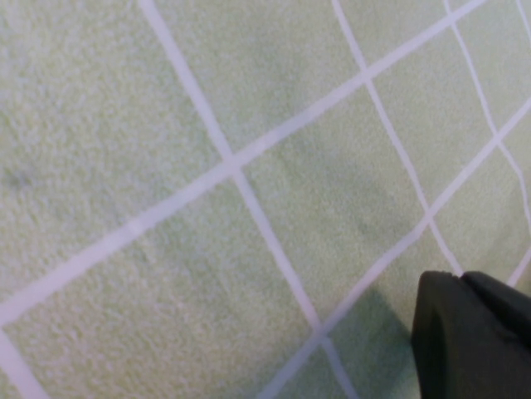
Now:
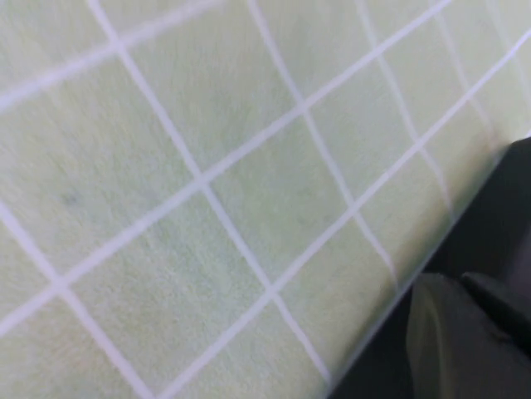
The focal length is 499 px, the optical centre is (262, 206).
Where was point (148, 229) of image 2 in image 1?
[148, 235]
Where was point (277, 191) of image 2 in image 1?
[334, 186]
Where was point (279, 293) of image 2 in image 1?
[329, 335]
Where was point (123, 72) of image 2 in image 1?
out of view
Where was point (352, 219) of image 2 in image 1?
[427, 229]
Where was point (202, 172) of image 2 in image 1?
[233, 152]
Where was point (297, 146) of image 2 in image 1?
[362, 124]
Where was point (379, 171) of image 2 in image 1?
[458, 168]
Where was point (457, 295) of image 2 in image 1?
on the gripper
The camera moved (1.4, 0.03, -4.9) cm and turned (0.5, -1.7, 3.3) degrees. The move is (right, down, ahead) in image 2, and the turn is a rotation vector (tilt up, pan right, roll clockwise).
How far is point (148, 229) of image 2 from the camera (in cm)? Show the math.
Match in image 1: (148, 235)
Lens distortion: small
Without the rotation = (148, 235) rotated by (-0.5, 1.7, -3.3) degrees = (165, 245)
Shift in x = 165 - 148 = 17 px
Pixels from centre = 165 - 262 = -97 px
Depth = (focal length × move right - pixels from centre × move ahead) / shift = (499 × 1.4 - (-97) × (-4.9)) / 17 = (698.6 - 475.3) / 17 = 223.3 / 17 = 13.1 cm
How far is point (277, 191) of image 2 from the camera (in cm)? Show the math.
Match in image 1: (334, 186)
Lens distortion: small
Without the rotation = (334, 186) rotated by (-0.5, 1.7, -3.3) degrees = (348, 186)
Shift in x = 348 - 277 = 71 px
Pixels from centre = 348 - 262 = 86 px
Depth = (focal length × move right - pixels from centre × move ahead) / shift = (499 × 1.4 - 86 × (-4.9)) / 71 = (698.6 - (-421.4)) / 71 = 1120 / 71 = 15.8 cm
